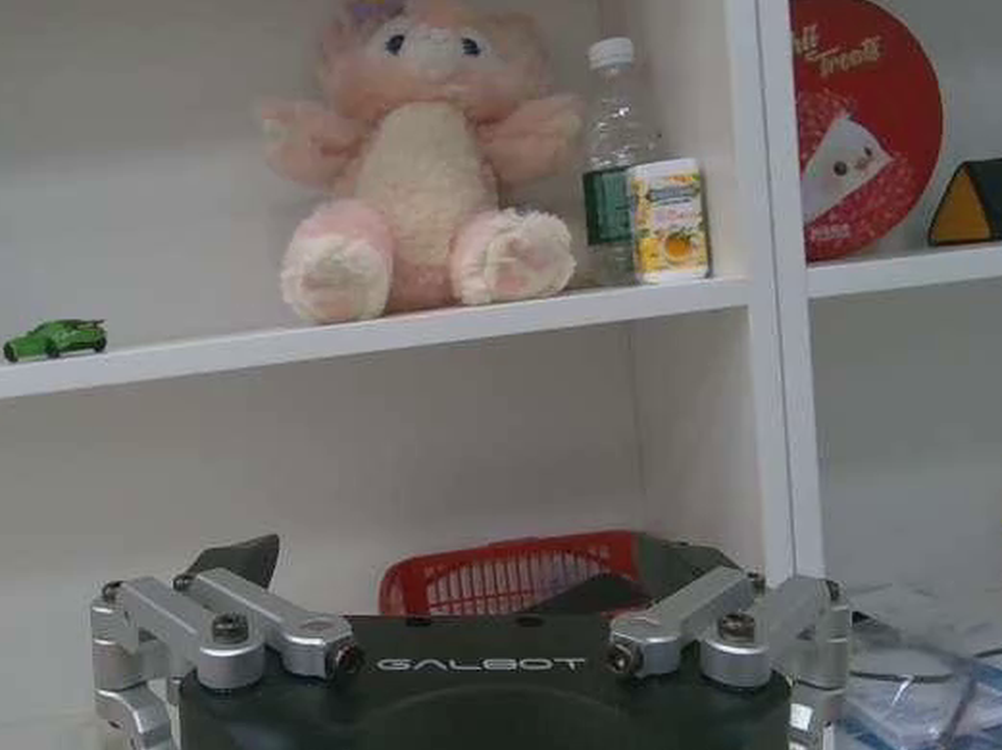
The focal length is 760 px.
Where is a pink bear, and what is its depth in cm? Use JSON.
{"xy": [443, 116], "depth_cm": 56.2}
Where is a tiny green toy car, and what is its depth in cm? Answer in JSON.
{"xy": [58, 337], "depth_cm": 49.7}
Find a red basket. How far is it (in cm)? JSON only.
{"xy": [499, 577], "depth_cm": 71.0}
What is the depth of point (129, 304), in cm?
68.0
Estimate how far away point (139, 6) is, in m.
0.651
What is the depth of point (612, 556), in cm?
70.4
